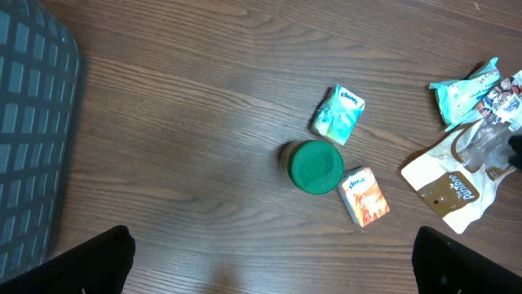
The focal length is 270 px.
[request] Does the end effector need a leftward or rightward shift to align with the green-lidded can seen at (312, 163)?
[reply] right
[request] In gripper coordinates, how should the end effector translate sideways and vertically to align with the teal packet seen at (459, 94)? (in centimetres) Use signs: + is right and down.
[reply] (29.8, 3.0)
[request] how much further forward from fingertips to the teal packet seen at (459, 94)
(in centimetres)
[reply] 32.1
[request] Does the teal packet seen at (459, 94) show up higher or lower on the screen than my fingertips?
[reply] higher
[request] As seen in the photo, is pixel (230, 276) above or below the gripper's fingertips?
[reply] below
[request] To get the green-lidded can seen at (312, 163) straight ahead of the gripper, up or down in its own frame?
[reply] down
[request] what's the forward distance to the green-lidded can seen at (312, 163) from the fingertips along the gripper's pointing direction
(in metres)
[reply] 0.204
